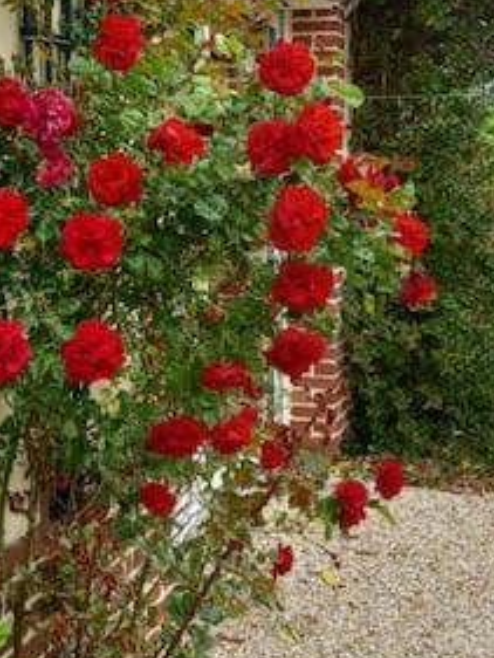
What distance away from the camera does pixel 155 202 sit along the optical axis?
2.35m

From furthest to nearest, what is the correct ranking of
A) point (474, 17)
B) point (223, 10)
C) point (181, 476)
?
point (474, 17), point (223, 10), point (181, 476)

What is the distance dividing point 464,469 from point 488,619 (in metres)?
1.92

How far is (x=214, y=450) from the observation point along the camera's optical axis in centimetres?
259

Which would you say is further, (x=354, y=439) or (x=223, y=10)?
(x=354, y=439)

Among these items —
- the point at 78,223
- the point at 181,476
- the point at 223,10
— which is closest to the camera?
the point at 78,223

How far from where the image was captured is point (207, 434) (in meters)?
2.43

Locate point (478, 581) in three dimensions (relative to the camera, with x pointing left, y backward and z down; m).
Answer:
(-0.90, -4.77, 0.98)

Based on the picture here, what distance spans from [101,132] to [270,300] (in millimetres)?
513

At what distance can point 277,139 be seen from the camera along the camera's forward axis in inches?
87.4

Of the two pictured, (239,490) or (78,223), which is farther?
(239,490)

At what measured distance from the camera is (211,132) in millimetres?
2494

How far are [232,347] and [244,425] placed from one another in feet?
0.60

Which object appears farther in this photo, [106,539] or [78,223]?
[106,539]

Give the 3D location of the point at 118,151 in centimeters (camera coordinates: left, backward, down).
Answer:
(28, -241, -38)

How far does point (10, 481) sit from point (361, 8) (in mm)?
4479

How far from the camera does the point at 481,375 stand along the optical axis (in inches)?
247

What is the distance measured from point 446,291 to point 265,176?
13.3 ft

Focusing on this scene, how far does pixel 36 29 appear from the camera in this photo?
2664mm

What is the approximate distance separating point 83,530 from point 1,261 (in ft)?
2.12

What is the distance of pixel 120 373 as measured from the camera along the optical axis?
2443mm

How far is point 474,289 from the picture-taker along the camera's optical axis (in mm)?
6299

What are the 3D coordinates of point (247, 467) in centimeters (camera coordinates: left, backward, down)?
(0, -260, 30)
